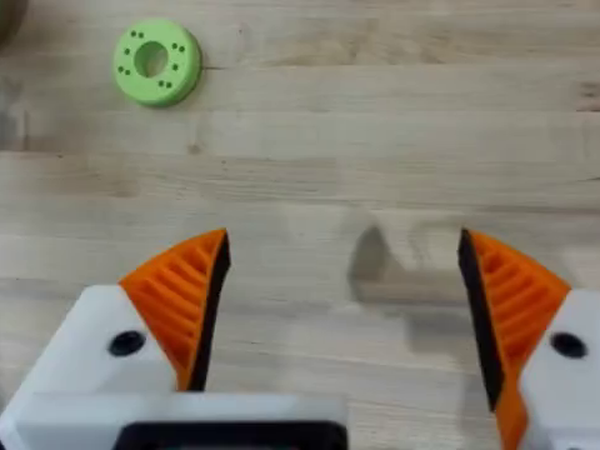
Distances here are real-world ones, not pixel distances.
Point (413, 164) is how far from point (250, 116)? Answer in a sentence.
I get 170 millimeters.
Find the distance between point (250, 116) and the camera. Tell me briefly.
Around 467 millimeters.
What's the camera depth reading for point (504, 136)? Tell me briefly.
Close to 403 millimeters.
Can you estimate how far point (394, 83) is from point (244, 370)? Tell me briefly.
Approximately 318 millimeters.
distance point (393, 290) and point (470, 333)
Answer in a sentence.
I get 80 millimeters.
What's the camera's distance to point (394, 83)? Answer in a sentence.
I'd say 430 millimeters.
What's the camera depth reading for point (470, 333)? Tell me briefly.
Maybe 407 millimeters.
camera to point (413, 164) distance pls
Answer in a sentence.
That's 424 millimeters.
